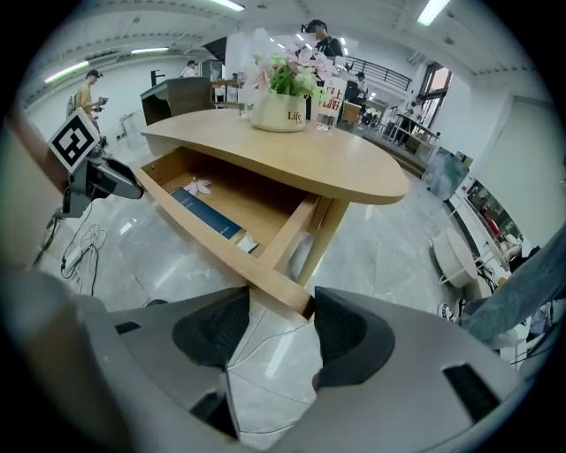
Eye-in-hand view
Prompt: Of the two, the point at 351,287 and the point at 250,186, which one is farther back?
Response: the point at 351,287

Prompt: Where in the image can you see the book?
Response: 208,215

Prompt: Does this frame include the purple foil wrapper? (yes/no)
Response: no

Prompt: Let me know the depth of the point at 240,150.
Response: approximately 0.158 m

